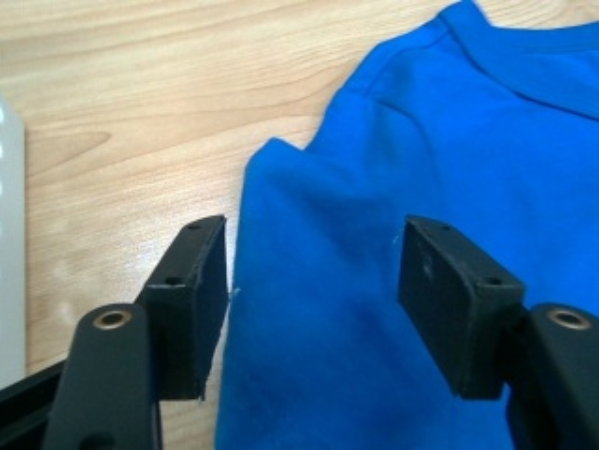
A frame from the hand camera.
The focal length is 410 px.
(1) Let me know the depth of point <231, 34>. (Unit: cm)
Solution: The range from the camera to point <231, 34> is 17.7 cm.
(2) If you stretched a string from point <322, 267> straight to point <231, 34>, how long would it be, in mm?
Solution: Between point <322, 267> and point <231, 34>, the distance is 117 mm.
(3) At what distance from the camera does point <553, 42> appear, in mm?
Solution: From the viewpoint of this photo, point <553, 42> is 174 mm away.
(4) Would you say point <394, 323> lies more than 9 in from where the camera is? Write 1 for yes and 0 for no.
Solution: 0
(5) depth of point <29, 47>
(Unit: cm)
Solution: The z-distance from the camera to point <29, 47> is 17.2 cm.
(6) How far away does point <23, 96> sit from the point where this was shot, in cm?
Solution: Point <23, 96> has a depth from the camera of 16.0 cm.
